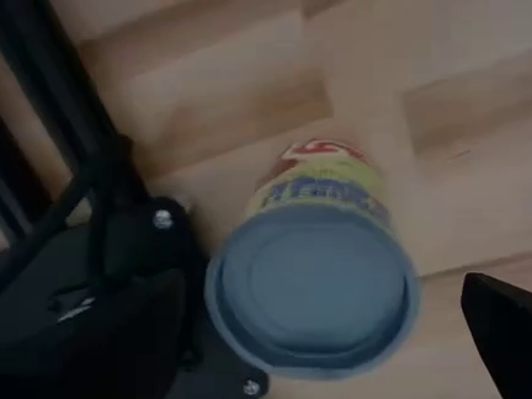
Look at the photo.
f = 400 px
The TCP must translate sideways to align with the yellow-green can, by 0.005 m to the left.
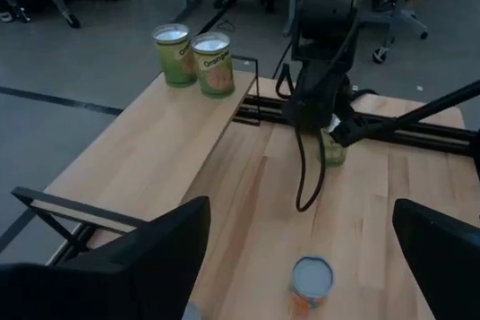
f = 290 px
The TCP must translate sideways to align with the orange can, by 0.033 m to the right.
